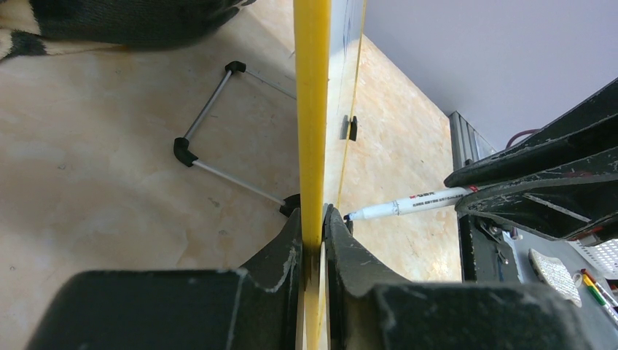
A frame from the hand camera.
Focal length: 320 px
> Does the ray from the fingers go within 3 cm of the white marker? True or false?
false
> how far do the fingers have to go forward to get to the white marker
2.5 cm
